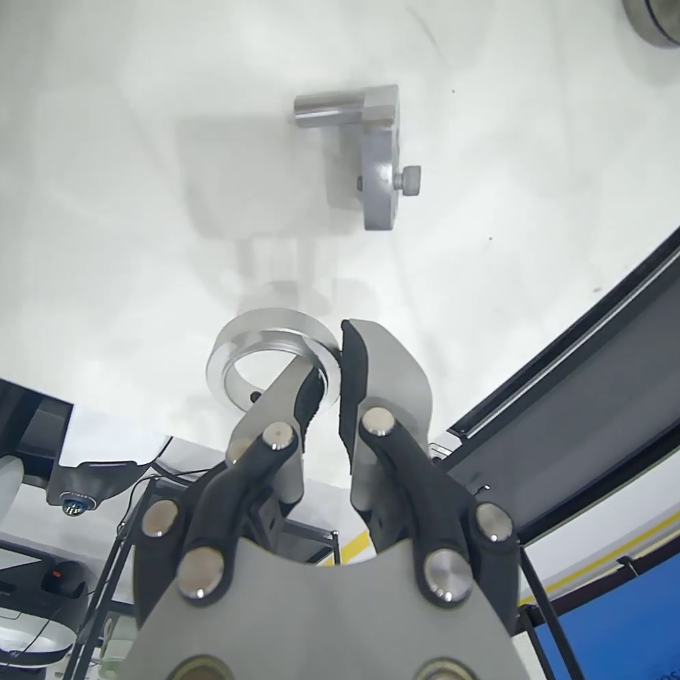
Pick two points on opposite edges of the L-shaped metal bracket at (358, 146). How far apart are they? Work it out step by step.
Actual size ≈ 4.5 cm
Opposite edges: (343, 91), (382, 230)
Apparent size = √((382 - 343)² + (230 - 91)²) = 144 px
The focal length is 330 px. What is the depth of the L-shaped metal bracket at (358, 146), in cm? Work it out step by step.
Depth = focal length × actual size / apparent size = 330 × 4.5 / 144 = 10.3 cm
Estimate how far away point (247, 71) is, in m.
0.104
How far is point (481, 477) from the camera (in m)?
0.565
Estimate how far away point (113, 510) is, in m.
1.180
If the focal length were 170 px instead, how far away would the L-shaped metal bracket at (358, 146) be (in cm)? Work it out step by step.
Depth = focal length × actual size / apparent size = 170 × 4.5 / 144 = 5.3 cm
